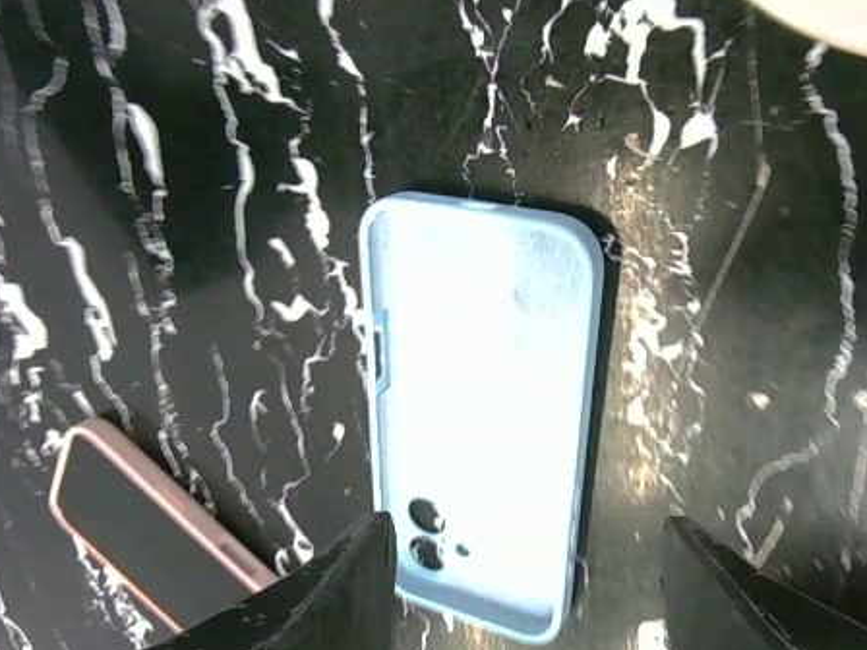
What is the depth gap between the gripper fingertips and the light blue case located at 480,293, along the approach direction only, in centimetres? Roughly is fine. around 10 cm
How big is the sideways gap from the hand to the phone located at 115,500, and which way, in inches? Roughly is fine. 8 in to the left
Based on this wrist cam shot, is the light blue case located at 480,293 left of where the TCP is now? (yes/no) yes
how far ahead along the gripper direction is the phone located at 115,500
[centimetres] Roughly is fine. around 12 cm
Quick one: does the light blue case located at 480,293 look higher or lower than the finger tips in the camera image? higher
